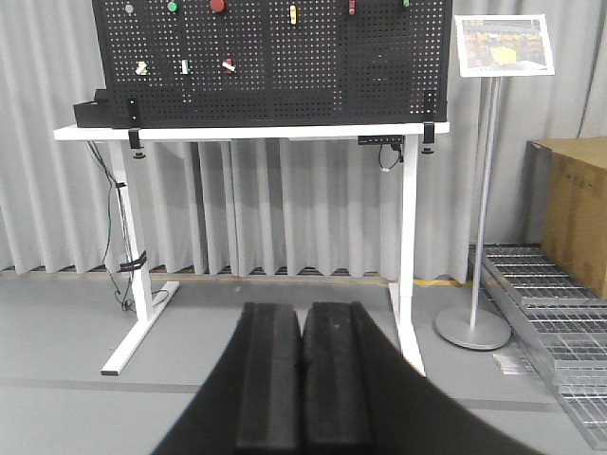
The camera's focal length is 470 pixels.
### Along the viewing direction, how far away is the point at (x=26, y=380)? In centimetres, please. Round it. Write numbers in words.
One hundred sixty-two centimetres.

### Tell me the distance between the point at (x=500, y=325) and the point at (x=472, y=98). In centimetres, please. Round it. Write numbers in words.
Ninety-two centimetres.

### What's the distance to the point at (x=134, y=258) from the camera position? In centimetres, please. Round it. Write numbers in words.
One hundred eighty-two centimetres.

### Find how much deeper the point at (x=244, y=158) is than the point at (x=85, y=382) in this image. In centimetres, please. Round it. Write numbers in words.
Fifty-three centimetres.

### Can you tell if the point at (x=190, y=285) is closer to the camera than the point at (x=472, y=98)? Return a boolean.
False

